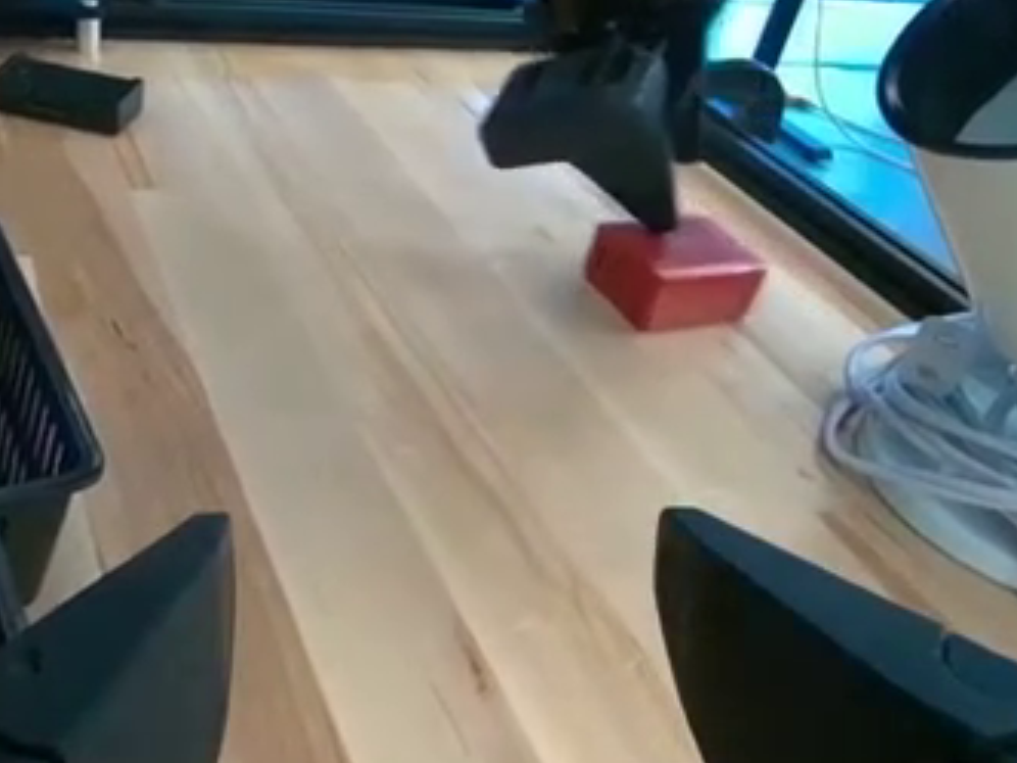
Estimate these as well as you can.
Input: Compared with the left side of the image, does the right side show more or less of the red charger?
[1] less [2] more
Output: 2
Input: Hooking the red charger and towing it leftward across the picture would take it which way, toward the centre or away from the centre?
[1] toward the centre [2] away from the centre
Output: 1
